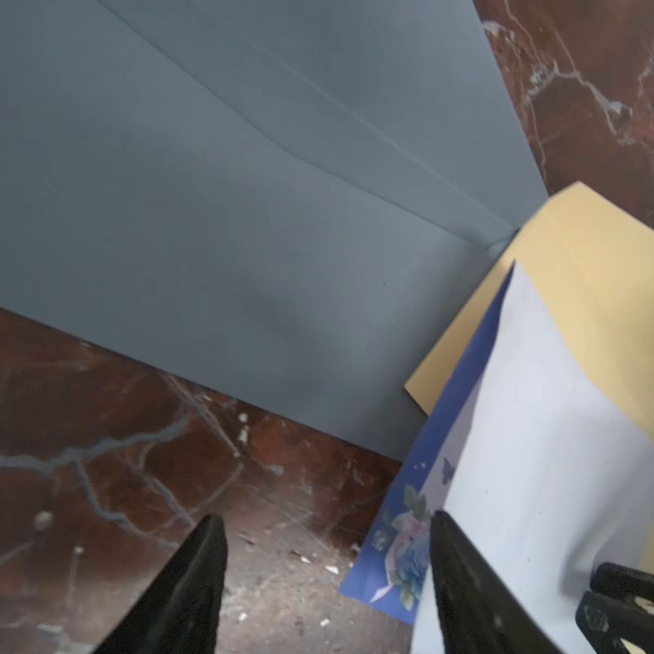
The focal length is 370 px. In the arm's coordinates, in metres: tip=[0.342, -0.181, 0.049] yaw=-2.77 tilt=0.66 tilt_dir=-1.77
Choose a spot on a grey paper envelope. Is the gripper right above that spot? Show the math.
Grey paper envelope: at (148, 198)
Going straight down, the gripper lands at: (289, 485)
Error right in the image ≈ -0.047 m
Error up in the image ≈ 0.089 m
Image right, in the arm's axes = (cos(yaw), sin(yaw)) = (cos(-2.77), sin(-2.77)) = (-0.932, -0.363)
Image up, in the arm's axes = (-sin(yaw), cos(yaw)) = (0.363, -0.932)
Move = error right × image right + error up × image up = -0.047 × (-0.932, -0.363) + 0.089 × (0.363, -0.932) = (0.076, -0.066) m
Target = tip + move = (0.342, -0.181) + (0.076, -0.066) = (0.418, -0.247) m
Distance to move = √(0.076² + (-0.066)²) = 0.101 m
Lined up (within 0.02 m)? 0.101 ≥ 0.02, so no
